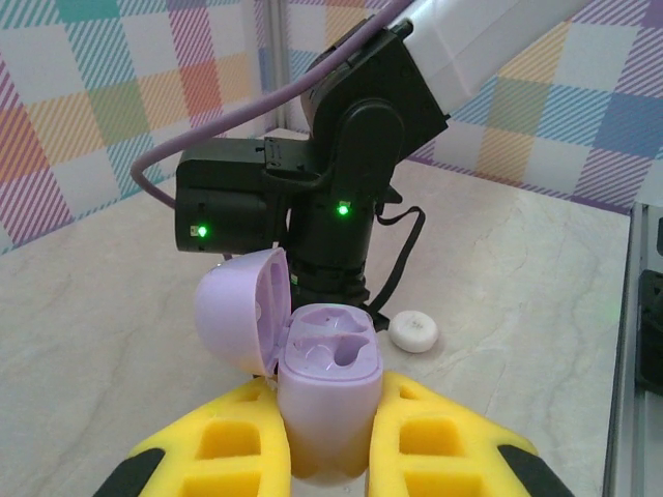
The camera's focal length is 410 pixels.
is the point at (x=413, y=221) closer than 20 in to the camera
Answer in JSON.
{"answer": false}
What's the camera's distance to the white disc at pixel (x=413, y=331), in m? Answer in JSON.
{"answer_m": 0.408}
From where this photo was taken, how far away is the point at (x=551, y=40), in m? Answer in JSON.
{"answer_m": 0.628}
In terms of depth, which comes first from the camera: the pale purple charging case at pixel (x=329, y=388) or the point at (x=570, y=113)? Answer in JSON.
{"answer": "pale purple charging case at pixel (x=329, y=388)"}
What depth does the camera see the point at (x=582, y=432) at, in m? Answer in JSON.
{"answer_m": 0.343}
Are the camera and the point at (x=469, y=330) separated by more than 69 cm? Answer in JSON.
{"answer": false}
